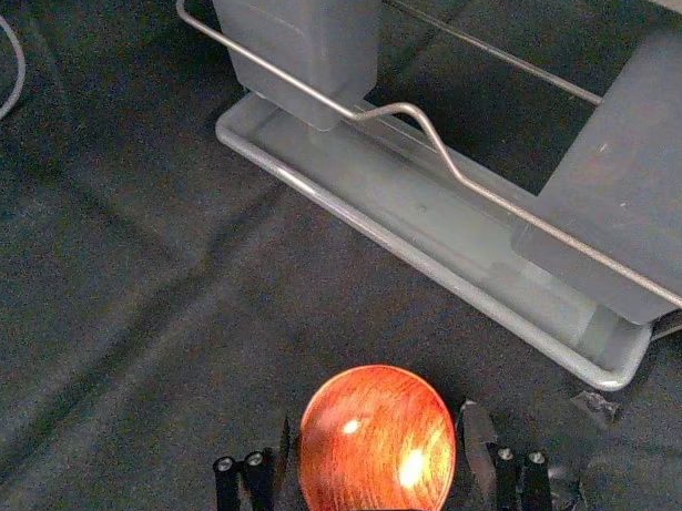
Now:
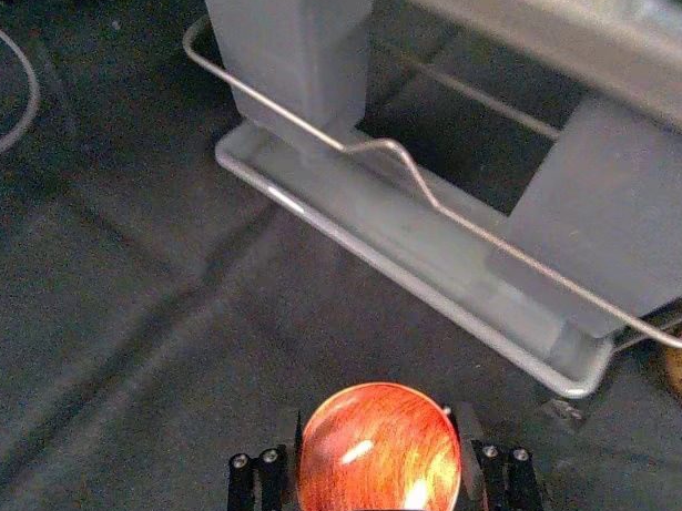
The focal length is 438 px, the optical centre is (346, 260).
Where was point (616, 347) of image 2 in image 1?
[654, 335]
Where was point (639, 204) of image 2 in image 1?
out of view
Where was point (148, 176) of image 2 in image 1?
[145, 156]
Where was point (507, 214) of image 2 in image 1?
[535, 192]
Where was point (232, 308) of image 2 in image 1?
[236, 295]
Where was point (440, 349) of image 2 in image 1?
[460, 338]
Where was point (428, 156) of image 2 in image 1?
[445, 130]
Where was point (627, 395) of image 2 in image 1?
[666, 386]
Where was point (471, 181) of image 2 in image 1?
[492, 156]
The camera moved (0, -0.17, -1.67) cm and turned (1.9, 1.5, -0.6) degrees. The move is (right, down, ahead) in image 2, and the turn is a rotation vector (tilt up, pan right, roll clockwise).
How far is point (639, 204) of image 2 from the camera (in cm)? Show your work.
In image 1: out of view, so can't triangulate
Depth by eye ≈ 12.7 cm
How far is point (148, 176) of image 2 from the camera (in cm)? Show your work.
In image 1: (145, 156)
Lens distortion: small
Corrected for the turn = (145, 156) rotated by (-1.9, -1.5, 0.6) degrees = (134, 168)
Parallax in x = 134 - 148 = -14 px
Pixels from centre = 134 - 346 = -212 px
Depth = (focal length · move right - pixels from centre · move ahead) / parallax = (438 · 0 - (-212) · (-1.67)) / (-14) = (0 - 354.04) / (-14) = -354.04 / (-14) = 25.3 cm
